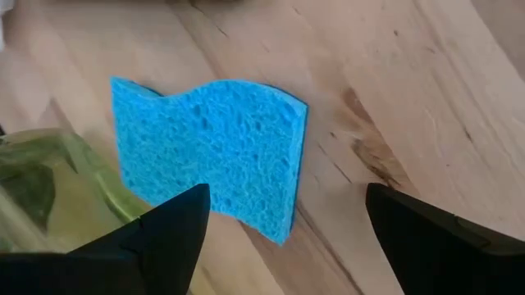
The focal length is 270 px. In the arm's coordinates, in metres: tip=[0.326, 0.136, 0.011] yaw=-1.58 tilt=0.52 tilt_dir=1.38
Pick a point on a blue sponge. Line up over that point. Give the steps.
Blue sponge: at (208, 152)
Where the gripper would land: (299, 187)
Offset right in the picture: about -0.041 m
Offset up in the picture: about 0.013 m
Picture right, in the arm's axes = (cos(yaw), sin(yaw)) = (cos(-1.58), sin(-1.58)) = (-0.009, -1.000)
Picture up, in the arm's axes = (-sin(yaw), cos(yaw)) = (1.000, -0.009)
Move = offset right * picture right + offset up * picture up = -0.041 * (-0.009, -1.000) + 0.013 * (1.000, -0.009) = (0.013, 0.041) m
Goal = tip + move = (0.326, 0.136) + (0.013, 0.041) = (0.339, 0.177) m
Distance to move = sqrt(0.013^2 + 0.041^2) = 0.043 m
Lined up to begin with (within 0.02 m)? 0.043 >= 0.02, so no
